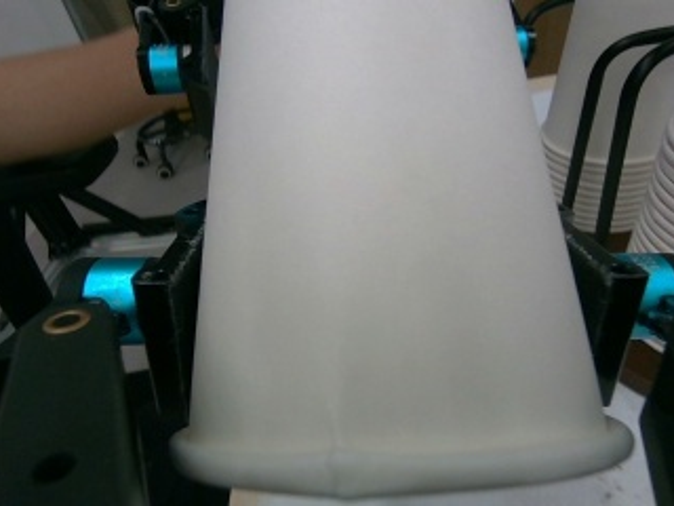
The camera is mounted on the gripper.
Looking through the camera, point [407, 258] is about 7 cm away.
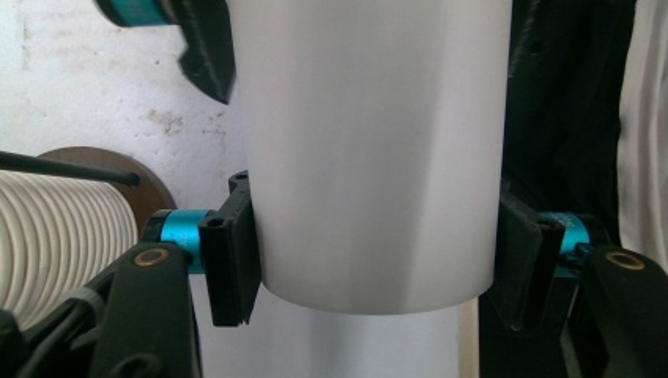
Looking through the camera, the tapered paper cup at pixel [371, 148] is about 7 cm away.
